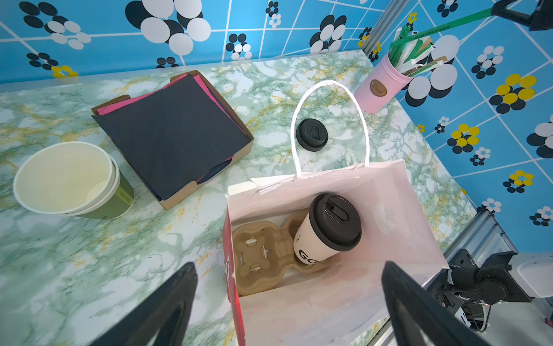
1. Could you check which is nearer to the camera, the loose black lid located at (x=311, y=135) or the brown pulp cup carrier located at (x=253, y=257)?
brown pulp cup carrier
